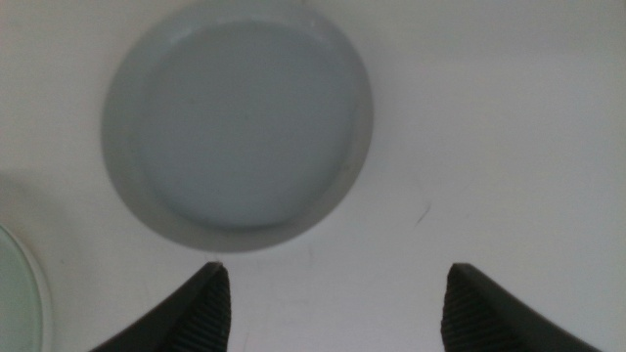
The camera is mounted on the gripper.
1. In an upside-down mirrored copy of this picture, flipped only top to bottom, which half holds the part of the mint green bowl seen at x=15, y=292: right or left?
Left.
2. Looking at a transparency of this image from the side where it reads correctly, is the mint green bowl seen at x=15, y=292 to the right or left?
Left.
